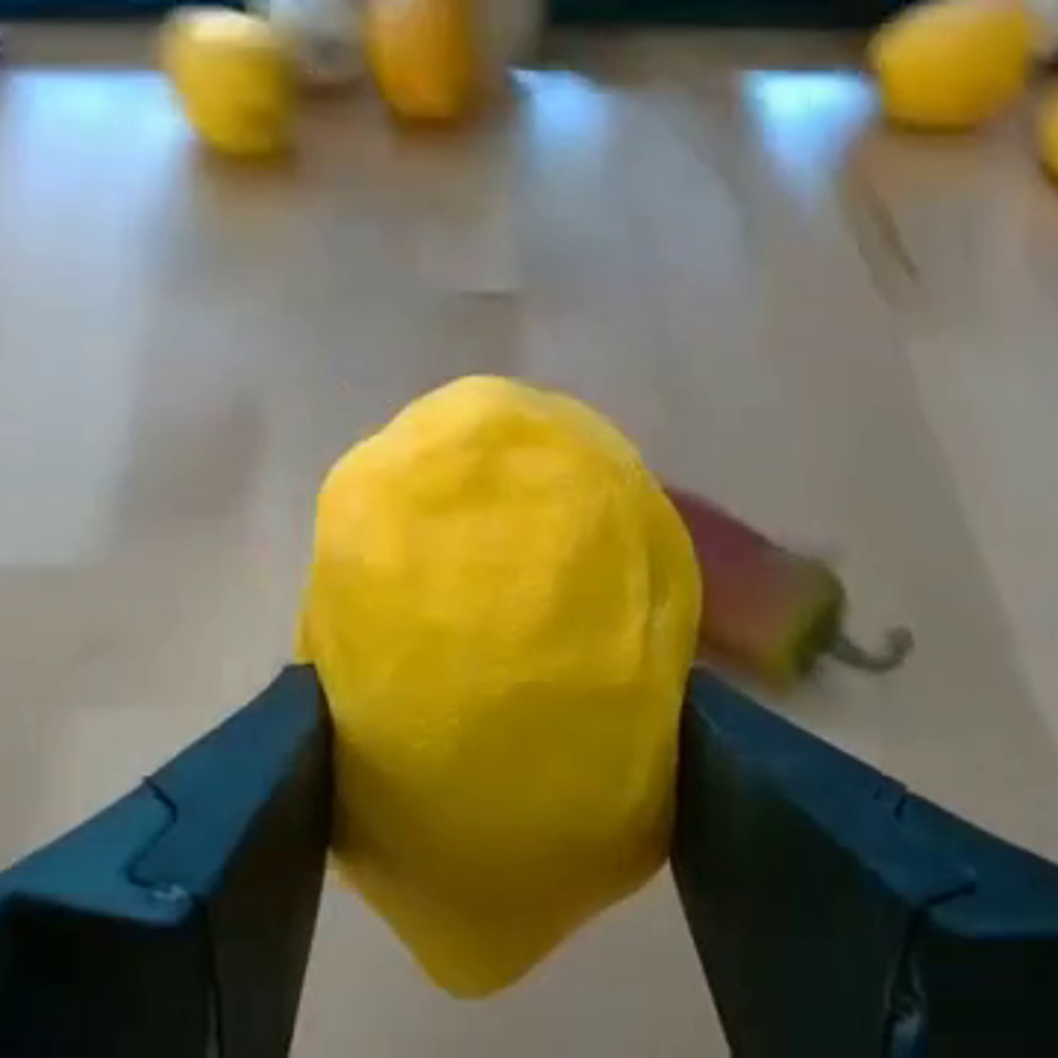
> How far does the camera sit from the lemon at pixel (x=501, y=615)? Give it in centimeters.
9.1 cm
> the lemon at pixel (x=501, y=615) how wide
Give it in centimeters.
3.6 cm
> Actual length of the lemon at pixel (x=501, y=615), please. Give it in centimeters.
6.5 cm
